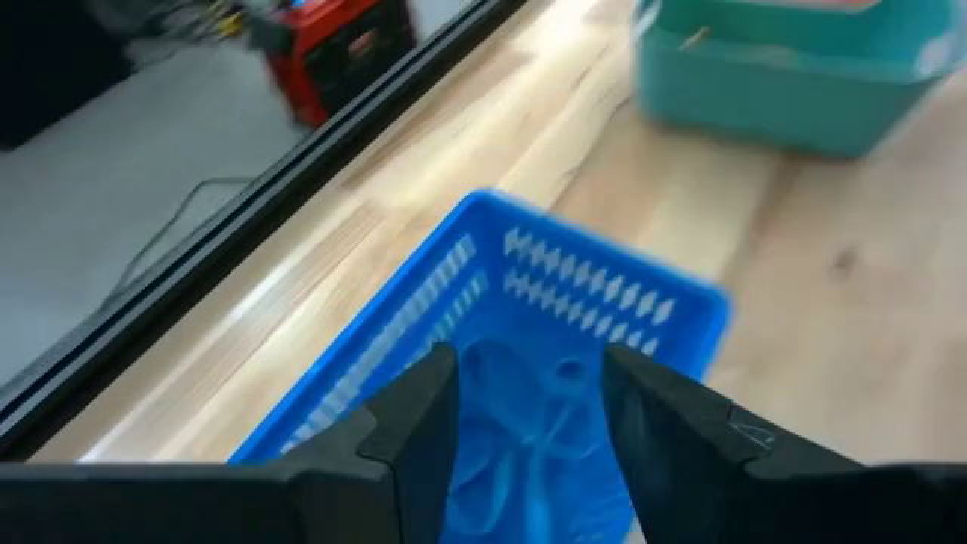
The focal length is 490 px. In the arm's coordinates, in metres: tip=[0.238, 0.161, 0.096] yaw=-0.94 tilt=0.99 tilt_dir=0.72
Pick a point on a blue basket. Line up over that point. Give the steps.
Blue basket: pixel (515, 287)
Where the gripper would land: (548, 480)
Offset right in the image ≈ -0.009 m
Offset up in the image ≈ 0.083 m
Image right, in the arm's axes = (cos(yaw), sin(yaw)) = (cos(-0.94), sin(-0.94)) = (0.590, -0.808)
Image up, in the arm's axes = (-sin(yaw), cos(yaw)) = (0.808, 0.590)
Move = offset right × image right + offset up × image up = -0.009 × (0.590, -0.808) + 0.083 × (0.808, 0.590) = (0.062, 0.056) m
New position = tip + move = (0.238, 0.161) + (0.062, 0.056) = (0.300, 0.217) m
Length of the move = √(0.062² + 0.056²) = 0.084 m
Lined up before moving (within 0.02 m)? 0.084 ≥ 0.02, so no
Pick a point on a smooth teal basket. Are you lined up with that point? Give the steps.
Smooth teal basket: pixel (797, 76)
Where the gripper would land: (548, 480)
Offset right in the image ≈ 0.135 m
Offset up in the image ≈ 0.169 m
Image right, in the arm's axes = (cos(yaw), sin(yaw)) = (cos(-0.94), sin(-0.94)) = (0.590, -0.808)
Image up, in the arm's axes = (-sin(yaw), cos(yaw)) = (0.808, 0.590)
Move = offset right × image right + offset up × image up = 0.135 × (0.590, -0.808) + 0.169 × (0.808, 0.590) = (0.216, -0.009) m
New position = tip + move = (0.238, 0.161) + (0.216, -0.009) = (0.454, 0.152) m
Length of the move = √(0.216² + (-0.009)²) = 0.216 m
Lined up (within 0.02 m)? 0.216 ≥ 0.02, so no
